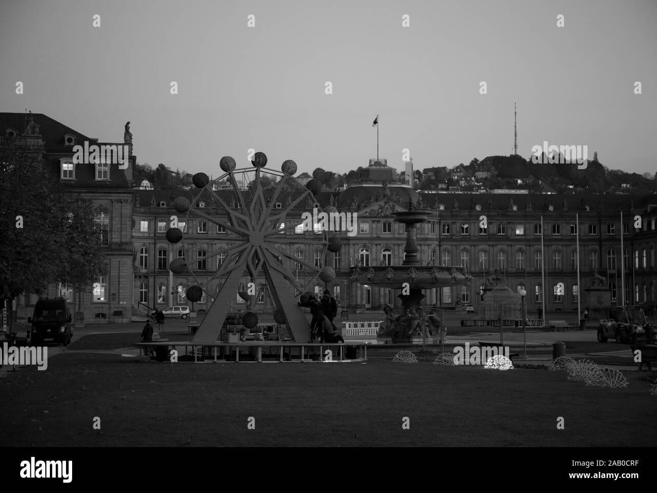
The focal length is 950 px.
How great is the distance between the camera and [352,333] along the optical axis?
51749 mm

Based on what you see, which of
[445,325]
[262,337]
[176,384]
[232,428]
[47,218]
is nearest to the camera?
[232,428]

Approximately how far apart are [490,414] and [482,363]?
14126mm

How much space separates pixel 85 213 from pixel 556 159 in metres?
31.0

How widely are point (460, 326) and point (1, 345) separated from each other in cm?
3968

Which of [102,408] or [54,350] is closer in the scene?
[102,408]

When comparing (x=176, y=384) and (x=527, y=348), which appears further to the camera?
(x=527, y=348)

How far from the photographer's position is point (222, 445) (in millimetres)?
15142

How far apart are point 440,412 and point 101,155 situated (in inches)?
2567

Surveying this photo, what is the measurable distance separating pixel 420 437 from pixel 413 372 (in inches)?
492

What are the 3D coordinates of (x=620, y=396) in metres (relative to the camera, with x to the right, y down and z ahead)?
(6.70, 3.44, 21.67)

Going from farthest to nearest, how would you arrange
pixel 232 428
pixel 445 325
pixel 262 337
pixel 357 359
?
pixel 445 325 > pixel 262 337 > pixel 357 359 > pixel 232 428

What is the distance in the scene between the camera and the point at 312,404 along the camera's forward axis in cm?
1994

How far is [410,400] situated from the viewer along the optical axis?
20.6 meters

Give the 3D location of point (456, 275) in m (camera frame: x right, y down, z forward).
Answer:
(6.49, 1.48, 47.96)

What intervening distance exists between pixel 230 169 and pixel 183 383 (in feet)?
39.1

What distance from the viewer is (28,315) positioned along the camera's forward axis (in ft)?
254

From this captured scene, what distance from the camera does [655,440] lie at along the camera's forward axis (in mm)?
15566

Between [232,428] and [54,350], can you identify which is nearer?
[232,428]

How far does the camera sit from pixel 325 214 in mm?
35313

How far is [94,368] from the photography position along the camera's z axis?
29.9 meters

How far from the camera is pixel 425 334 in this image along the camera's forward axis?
158ft

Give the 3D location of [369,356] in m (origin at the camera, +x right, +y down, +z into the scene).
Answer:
(1.59, 4.29, 37.03)
